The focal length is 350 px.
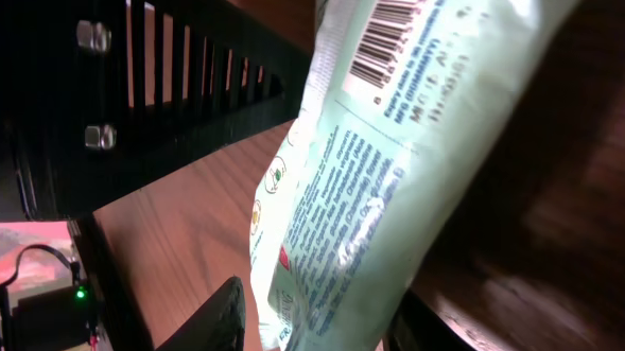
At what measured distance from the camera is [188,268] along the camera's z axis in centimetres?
22.9

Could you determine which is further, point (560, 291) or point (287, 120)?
point (287, 120)

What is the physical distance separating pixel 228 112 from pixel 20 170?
4.8 centimetres

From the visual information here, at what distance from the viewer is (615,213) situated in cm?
6.9

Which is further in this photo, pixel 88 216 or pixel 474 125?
pixel 88 216

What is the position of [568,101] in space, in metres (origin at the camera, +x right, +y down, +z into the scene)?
(0.054, -0.016, 0.073)

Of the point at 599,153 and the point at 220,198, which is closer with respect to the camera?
the point at 599,153

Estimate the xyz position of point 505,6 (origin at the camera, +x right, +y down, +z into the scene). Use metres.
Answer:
(0.034, -0.030, 0.061)

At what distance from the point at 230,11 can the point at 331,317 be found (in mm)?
78

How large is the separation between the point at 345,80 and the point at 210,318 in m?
0.06

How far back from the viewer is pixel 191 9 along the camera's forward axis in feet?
0.25

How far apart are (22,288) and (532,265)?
0.46 metres

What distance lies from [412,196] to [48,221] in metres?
0.08

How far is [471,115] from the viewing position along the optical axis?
0.219ft

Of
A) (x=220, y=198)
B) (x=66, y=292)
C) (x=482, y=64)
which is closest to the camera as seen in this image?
(x=482, y=64)

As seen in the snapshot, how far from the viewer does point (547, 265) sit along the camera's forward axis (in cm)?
7.8

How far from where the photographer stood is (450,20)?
6.6 cm

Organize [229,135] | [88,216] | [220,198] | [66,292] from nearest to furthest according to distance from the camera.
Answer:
[229,135] < [220,198] < [66,292] < [88,216]

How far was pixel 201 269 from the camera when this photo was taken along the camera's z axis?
0.21 meters

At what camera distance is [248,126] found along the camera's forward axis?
3.96 inches

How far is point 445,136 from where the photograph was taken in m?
0.07

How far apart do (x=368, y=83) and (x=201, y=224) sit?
0.16 m

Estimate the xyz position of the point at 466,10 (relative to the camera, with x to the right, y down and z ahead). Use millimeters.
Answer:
(28, -31, 64)
